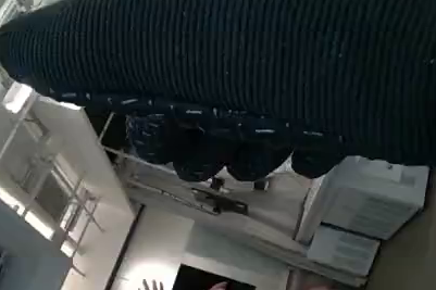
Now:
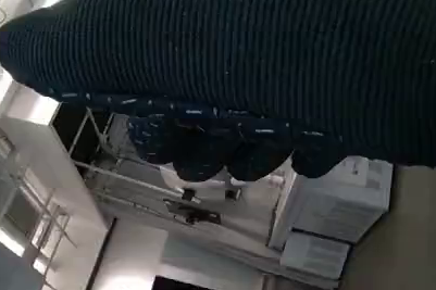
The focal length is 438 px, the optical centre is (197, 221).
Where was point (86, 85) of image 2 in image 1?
on the gripper
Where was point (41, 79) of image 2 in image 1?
on the gripper
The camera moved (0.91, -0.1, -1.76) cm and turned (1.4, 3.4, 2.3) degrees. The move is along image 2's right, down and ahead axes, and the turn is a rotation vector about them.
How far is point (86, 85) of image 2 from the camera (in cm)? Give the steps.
Same point in image 1: it moves with the camera, so can't triangulate
Estimated depth ≈ 10.5 cm
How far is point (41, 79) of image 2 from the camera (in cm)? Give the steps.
Same point in image 1: it moves with the camera, so can't triangulate
Estimated depth ≈ 10.8 cm
